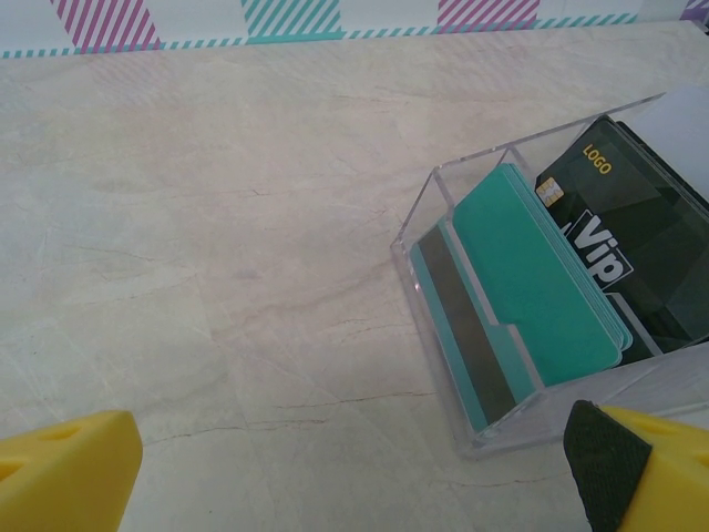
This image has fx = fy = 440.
1. Sideways and up-down adjustment to point the claw at the black VIP card at <628, 215> (centimetres)?
9.4 centimeters right, then 2.3 centimeters up.
2. Along the approach axis only, how far from the fingertips to the black VIP card at <628, 215> (centimetres)?
7.3 centimeters.
